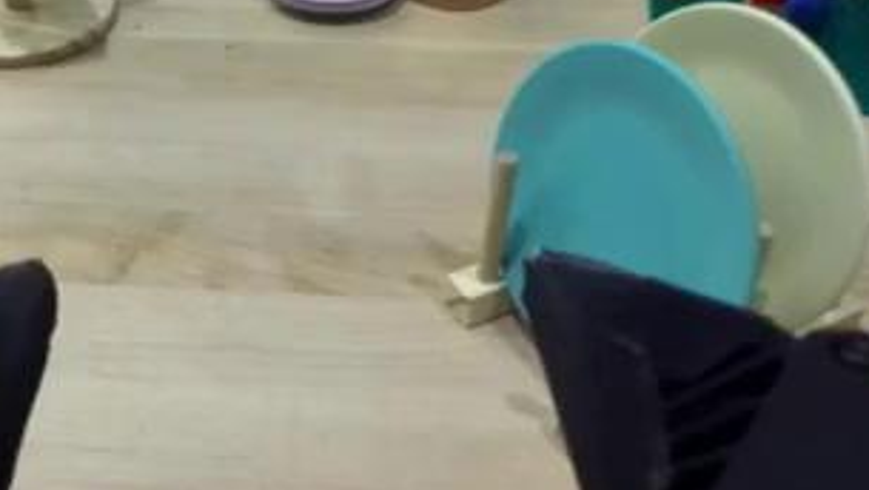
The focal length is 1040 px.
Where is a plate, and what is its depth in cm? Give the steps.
Position in the image: (773, 86)
Edge pixels: (718, 5), (844, 292)
Span in the image = √((844 − 718)² + (292 − 5)²) = 313 px
Physical span ≈ 9.8 cm
Depth = focal length × physical span ÷ span in the image = 1040 × 9.8 ÷ 313 = 32.6 cm
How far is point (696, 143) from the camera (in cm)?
29.9
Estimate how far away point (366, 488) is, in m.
0.34
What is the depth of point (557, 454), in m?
0.35
